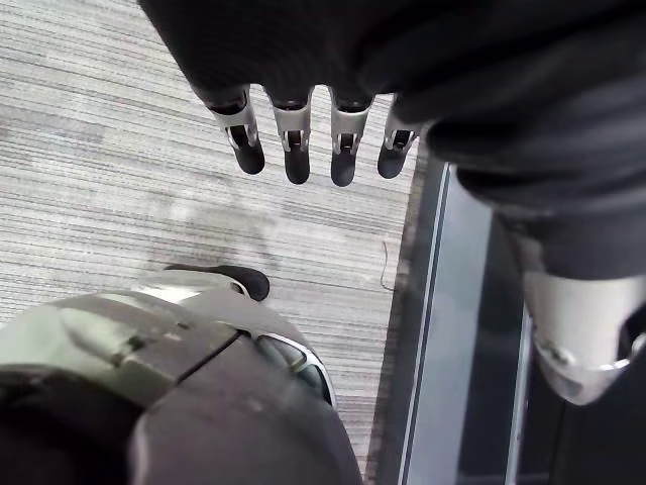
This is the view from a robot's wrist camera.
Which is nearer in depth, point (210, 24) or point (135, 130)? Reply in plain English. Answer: point (210, 24)
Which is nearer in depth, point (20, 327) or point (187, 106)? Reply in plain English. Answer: point (20, 327)
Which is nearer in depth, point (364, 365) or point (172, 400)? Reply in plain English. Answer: point (172, 400)
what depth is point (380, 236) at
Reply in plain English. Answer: Maybe 62.2 centimetres.
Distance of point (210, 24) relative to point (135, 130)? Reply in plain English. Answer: Just about 55.6 centimetres.
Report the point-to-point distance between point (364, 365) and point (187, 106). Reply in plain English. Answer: About 57.6 centimetres, straight-line.
